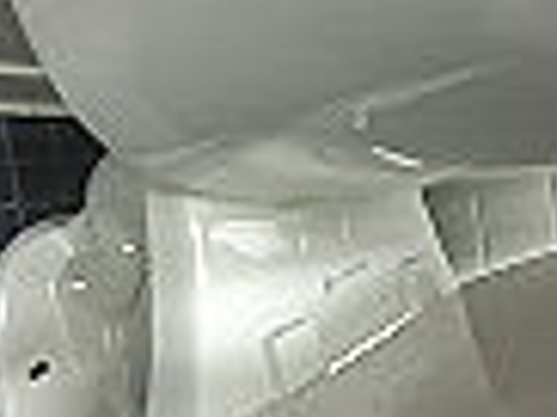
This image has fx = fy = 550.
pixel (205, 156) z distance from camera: 27 cm.
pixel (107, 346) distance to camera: 67 cm.
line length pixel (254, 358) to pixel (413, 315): 17 cm.
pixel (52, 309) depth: 67 cm.
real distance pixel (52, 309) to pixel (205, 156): 49 cm.
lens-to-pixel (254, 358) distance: 32 cm.
